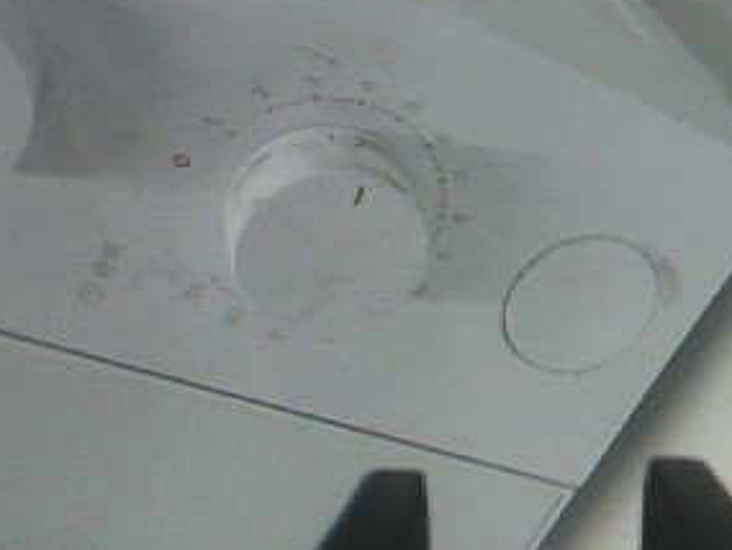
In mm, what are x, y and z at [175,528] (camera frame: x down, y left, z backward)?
(55, 41, -290)

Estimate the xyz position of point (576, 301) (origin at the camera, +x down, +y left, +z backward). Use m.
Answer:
(0.006, -0.045, -0.271)

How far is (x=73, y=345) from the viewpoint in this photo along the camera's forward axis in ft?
0.85

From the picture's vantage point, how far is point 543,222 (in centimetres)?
25.8

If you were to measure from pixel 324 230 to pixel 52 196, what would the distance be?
0.162 feet

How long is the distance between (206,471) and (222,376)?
0.03m

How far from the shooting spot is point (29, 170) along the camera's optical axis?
236 millimetres

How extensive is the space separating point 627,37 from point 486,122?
0.260ft

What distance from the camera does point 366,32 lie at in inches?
9.13

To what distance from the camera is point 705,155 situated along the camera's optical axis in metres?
0.26

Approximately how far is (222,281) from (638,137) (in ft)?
0.29

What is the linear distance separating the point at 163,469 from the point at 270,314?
5.7 cm

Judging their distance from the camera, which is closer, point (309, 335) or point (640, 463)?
point (309, 335)

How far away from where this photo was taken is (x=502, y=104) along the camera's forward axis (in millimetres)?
244

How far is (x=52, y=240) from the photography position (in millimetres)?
245

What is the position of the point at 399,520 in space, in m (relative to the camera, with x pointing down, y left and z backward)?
(0.021, -0.003, -0.109)

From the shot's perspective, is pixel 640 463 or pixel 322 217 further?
pixel 640 463

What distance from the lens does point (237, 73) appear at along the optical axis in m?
0.23

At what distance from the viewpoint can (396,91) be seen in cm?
23.8
